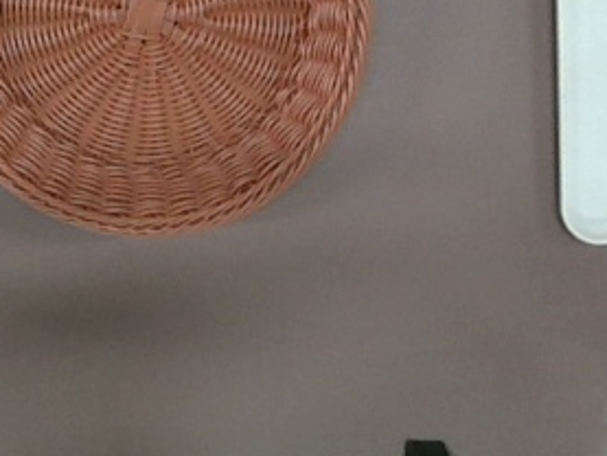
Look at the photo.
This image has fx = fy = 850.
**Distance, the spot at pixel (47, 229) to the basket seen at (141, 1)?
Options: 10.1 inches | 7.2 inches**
7.2 inches

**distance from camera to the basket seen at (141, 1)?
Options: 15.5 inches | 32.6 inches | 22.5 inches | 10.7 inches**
22.5 inches

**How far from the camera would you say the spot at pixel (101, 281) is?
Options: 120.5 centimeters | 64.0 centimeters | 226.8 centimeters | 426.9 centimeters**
64.0 centimeters

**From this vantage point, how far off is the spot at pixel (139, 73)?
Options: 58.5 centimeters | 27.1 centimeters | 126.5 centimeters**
58.5 centimeters

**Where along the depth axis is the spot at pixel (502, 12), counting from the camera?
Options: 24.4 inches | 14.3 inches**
24.4 inches

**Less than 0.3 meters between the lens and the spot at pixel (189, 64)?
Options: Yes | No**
No

